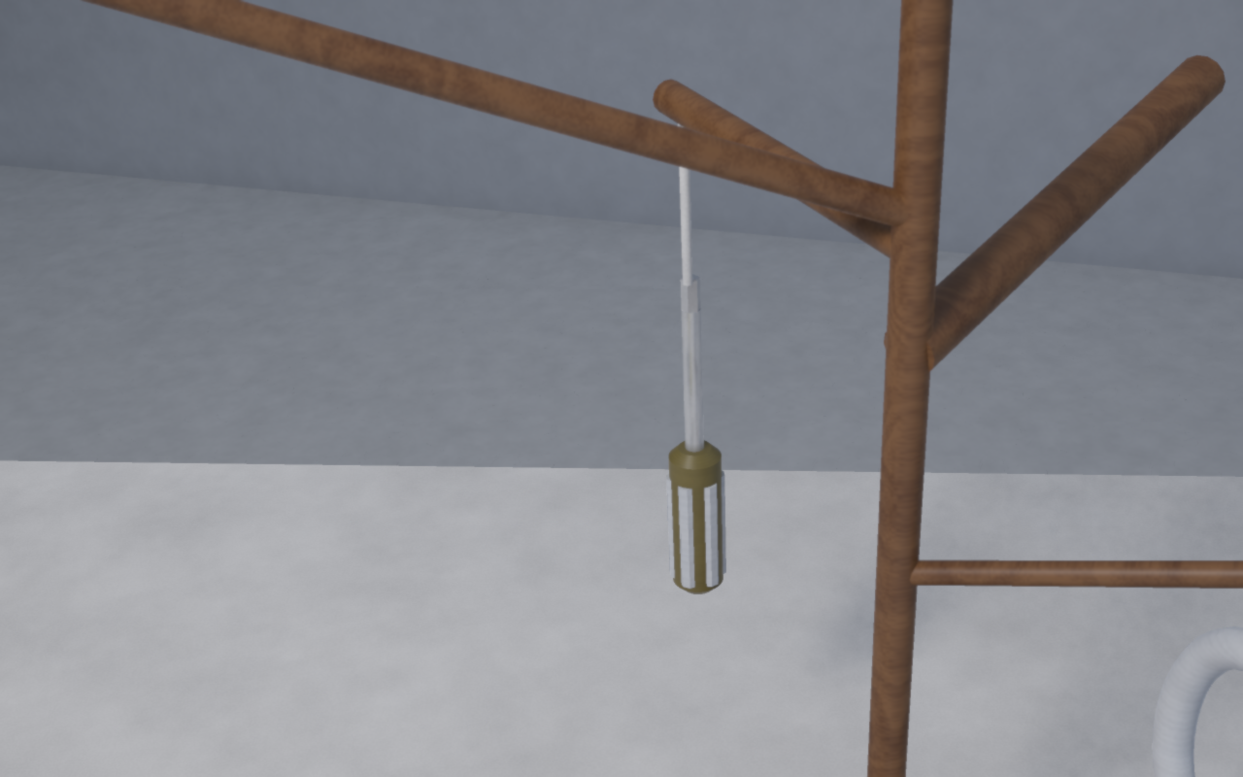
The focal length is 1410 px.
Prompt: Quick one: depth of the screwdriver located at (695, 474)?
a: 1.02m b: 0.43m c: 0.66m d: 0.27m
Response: b: 0.43m

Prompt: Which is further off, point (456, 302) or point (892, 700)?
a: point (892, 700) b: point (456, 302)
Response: b: point (456, 302)

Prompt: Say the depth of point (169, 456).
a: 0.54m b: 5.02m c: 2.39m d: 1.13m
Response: c: 2.39m

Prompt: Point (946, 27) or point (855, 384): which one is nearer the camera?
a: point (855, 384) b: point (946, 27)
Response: b: point (946, 27)

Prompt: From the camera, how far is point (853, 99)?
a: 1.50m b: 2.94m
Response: b: 2.94m

